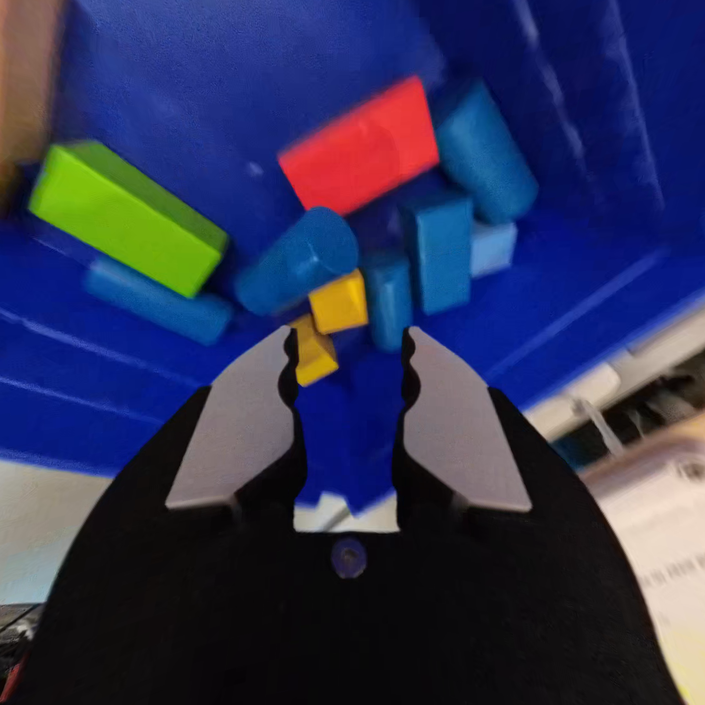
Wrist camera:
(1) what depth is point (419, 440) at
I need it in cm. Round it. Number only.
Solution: 7
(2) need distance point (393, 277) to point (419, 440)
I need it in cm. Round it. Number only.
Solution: 11
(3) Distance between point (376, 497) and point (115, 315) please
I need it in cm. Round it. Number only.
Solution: 17
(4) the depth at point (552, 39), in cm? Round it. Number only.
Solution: 9
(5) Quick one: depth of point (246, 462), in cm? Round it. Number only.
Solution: 7
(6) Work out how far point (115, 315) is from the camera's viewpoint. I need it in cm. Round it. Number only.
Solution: 15
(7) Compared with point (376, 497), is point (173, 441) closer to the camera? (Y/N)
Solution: Y
